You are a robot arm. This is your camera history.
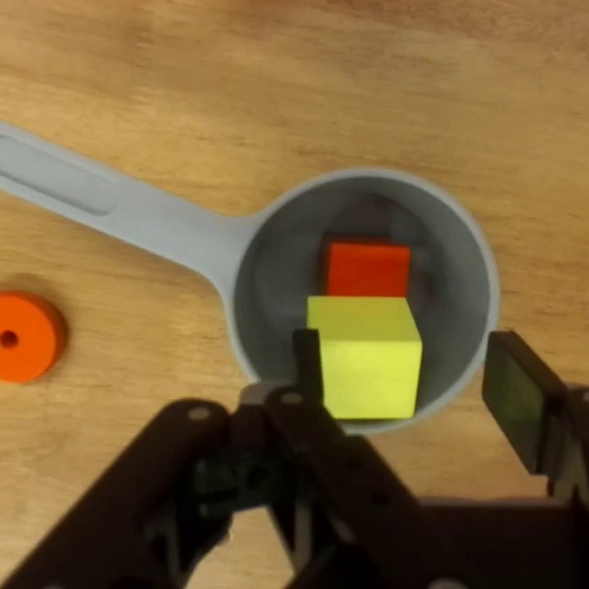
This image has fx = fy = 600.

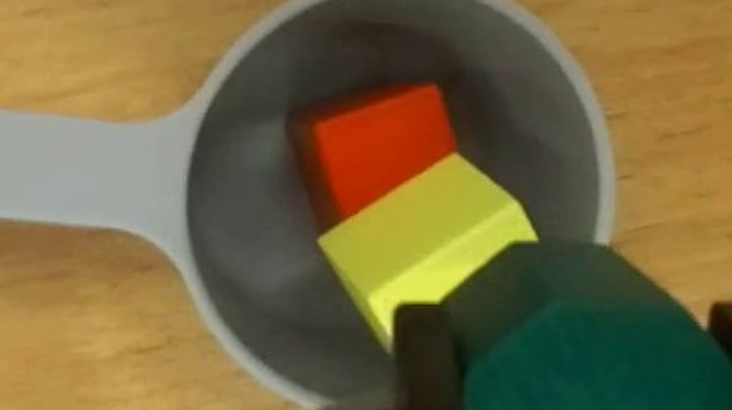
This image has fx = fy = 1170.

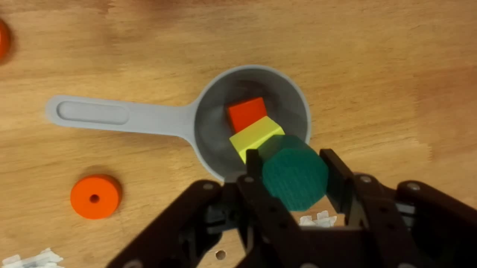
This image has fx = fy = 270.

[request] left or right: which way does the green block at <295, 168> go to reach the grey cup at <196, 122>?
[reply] Left
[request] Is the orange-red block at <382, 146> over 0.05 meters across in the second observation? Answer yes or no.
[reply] No
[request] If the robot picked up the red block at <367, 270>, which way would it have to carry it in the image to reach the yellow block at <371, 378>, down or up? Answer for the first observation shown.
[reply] Down
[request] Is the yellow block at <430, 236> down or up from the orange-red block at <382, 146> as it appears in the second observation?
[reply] Down
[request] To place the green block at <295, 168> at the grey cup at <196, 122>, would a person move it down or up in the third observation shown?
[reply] Up
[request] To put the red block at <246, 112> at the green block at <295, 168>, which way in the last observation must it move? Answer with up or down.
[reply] Down
